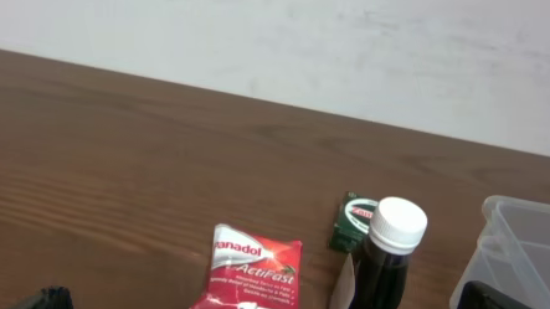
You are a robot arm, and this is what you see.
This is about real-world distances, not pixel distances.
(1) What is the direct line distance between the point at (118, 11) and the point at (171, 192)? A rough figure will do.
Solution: I'd say 331mm.
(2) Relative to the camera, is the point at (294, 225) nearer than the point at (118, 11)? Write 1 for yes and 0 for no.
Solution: 1
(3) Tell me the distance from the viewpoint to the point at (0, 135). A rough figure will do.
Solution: It's about 422mm away.
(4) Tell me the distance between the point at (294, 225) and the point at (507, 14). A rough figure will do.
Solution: The distance is about 404mm.
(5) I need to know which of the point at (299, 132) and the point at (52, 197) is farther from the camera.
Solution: The point at (299, 132) is the more distant one.
